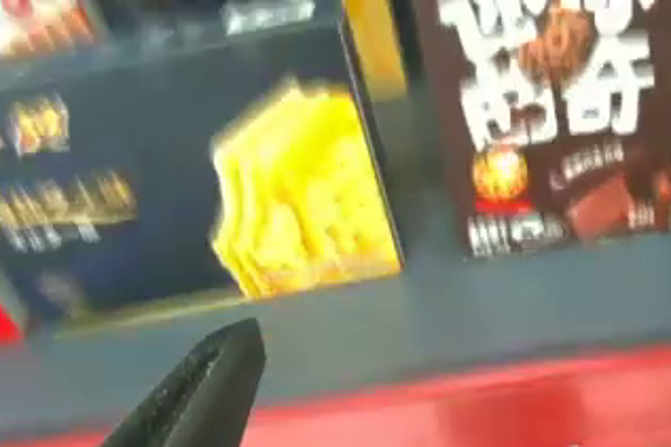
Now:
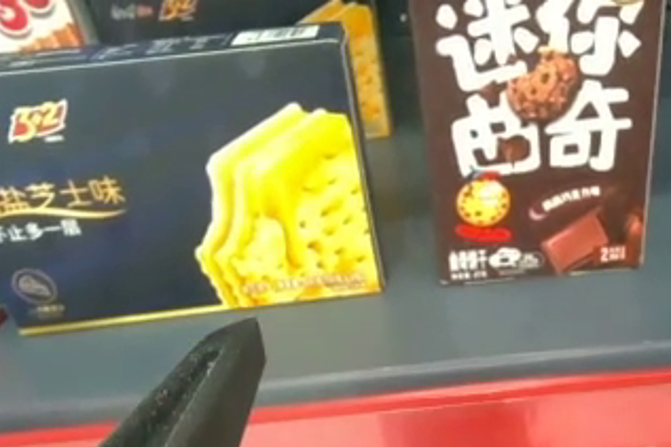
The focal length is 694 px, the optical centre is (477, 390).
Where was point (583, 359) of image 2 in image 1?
[610, 337]
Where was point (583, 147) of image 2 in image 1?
[603, 110]
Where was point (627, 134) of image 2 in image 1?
[650, 93]
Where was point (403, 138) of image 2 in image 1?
[420, 92]
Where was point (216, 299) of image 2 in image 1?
[239, 291]
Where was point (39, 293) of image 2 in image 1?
[66, 296]
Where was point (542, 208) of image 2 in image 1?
[564, 177]
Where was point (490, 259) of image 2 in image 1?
[511, 233]
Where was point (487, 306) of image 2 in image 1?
[512, 282]
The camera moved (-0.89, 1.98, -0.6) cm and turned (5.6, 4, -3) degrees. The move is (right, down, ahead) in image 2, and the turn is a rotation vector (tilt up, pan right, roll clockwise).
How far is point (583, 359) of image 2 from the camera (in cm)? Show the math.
Match in image 1: (610, 337)
Lens distortion: small
Without the rotation = (610, 337) rotated by (-5.6, -4, 3) degrees = (561, 411)
Parallax in y = 411 - 359 = 52 px
Pixels from centre = 411 - 390 = 21 px
Depth = (focal length * move down - pixels from centre * move ahead) / parallax = (694 * 1.98 - 21 * (-0.6)) / 52 = (1374.12 - (-12.6)) / 52 = 1386.72 / 52 = 26.7 cm
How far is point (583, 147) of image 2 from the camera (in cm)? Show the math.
Match in image 1: (603, 110)
Lens distortion: small
Without the rotation = (603, 110) rotated by (-5.6, -4, 3) degrees = (562, 194)
Parallax in y = 194 - 147 = 47 px
Pixels from centre = 194 - 390 = -196 px
Depth = (focal length * move down - pixels from centre * move ahead) / parallax = (694 * 1.98 - (-196) * (-0.6)) / 47 = (1374.12 - 117.6) / 47 = 1256.52 / 47 = 26.7 cm
